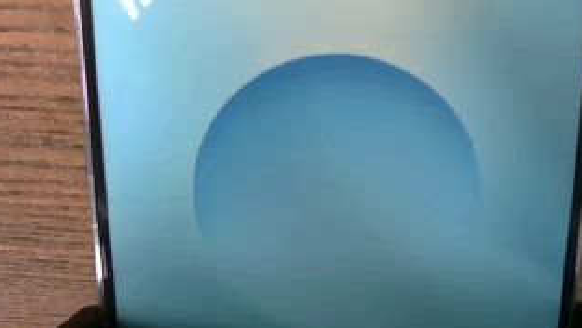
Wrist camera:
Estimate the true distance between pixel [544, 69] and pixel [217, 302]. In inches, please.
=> 2.1
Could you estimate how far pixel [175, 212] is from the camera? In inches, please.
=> 3.2
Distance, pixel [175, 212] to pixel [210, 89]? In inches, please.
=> 0.7
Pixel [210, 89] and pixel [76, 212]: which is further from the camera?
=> pixel [76, 212]
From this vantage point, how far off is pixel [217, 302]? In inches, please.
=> 3.4
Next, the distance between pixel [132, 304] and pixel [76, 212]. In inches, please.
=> 0.8
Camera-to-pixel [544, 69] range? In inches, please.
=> 2.9
